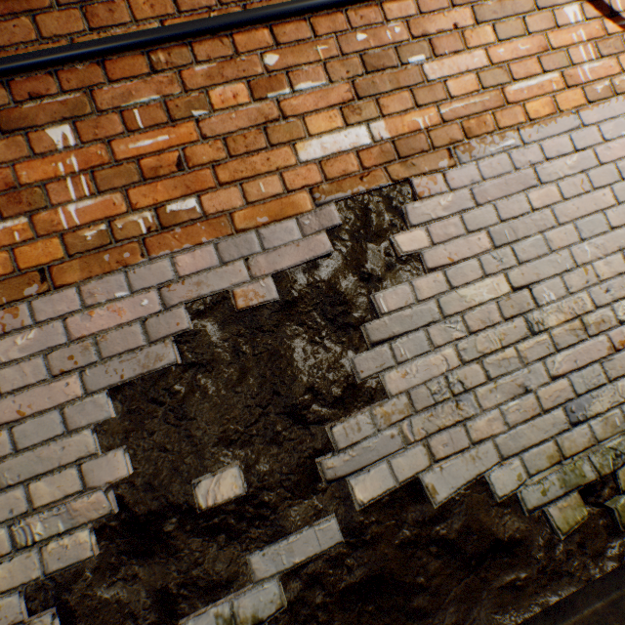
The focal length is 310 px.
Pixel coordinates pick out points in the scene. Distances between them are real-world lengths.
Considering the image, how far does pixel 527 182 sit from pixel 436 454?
45.7 inches

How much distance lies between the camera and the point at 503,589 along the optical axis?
108cm

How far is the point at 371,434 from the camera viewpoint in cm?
108

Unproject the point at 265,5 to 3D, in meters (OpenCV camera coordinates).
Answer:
(-0.18, -1.18, 1.20)

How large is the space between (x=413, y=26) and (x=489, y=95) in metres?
0.42

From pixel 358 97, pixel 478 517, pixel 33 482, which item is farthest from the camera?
pixel 358 97

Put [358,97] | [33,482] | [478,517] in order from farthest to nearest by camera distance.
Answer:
[358,97]
[478,517]
[33,482]

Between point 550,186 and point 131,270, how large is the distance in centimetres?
169

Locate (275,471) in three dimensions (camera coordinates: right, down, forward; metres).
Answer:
(-0.12, 0.53, 1.05)

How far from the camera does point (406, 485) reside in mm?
1088

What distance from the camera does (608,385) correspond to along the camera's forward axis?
1.23m

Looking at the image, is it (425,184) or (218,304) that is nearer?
(218,304)

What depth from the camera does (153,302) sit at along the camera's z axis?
3.53 ft

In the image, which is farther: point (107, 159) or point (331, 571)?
point (107, 159)

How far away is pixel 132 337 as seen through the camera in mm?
1055

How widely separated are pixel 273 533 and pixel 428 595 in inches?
22.1

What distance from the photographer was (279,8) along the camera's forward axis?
45.8 inches

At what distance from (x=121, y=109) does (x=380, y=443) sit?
150 centimetres

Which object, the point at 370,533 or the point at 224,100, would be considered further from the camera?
the point at 224,100

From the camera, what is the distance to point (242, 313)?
3.61 ft

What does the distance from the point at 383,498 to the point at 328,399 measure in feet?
1.25

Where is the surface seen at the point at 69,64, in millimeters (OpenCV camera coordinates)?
(-849, -866, 1094)

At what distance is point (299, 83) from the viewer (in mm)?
1214
